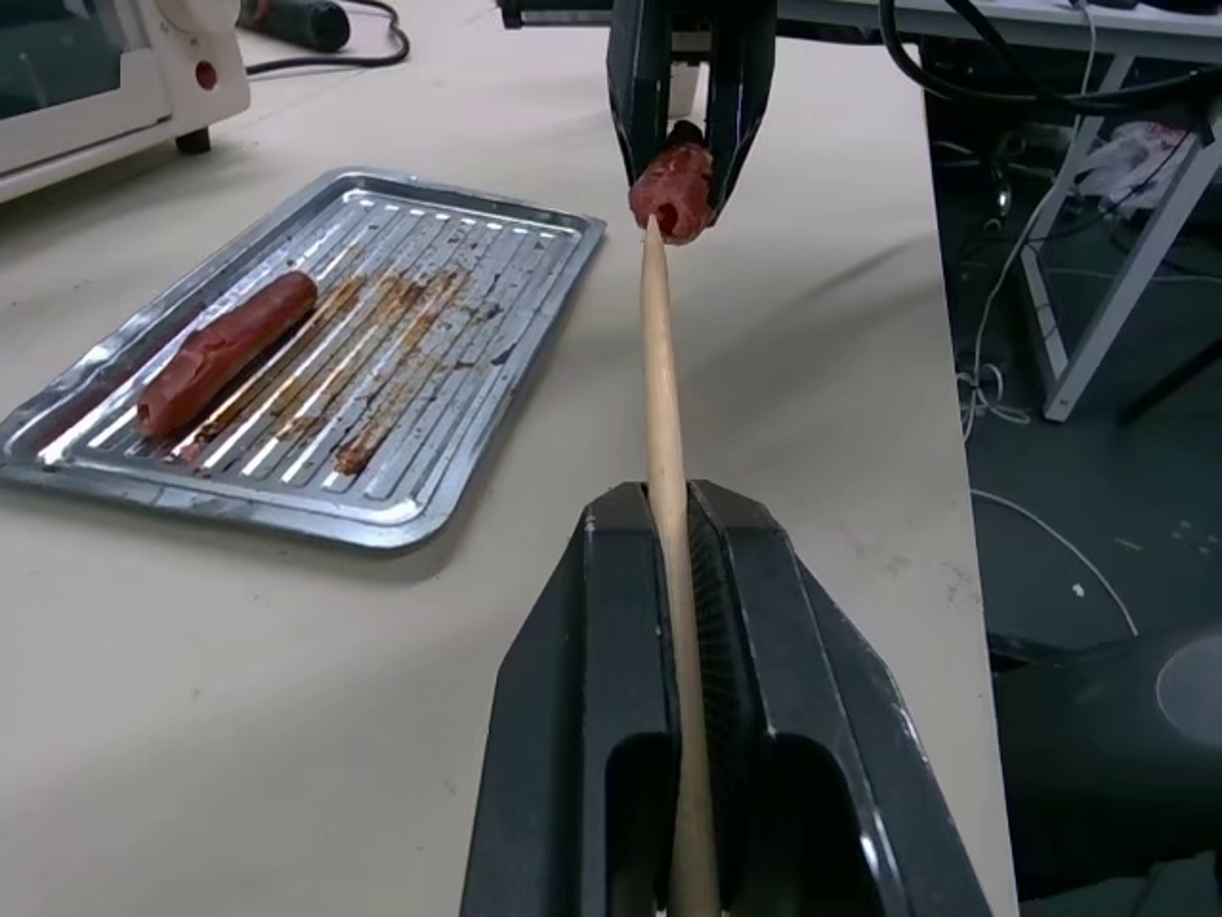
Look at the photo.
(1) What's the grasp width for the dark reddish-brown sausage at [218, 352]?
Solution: 0.7 inches
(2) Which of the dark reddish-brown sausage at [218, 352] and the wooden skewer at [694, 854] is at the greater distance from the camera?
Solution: the dark reddish-brown sausage
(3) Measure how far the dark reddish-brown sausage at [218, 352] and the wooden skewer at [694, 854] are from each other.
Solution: 9.3 inches
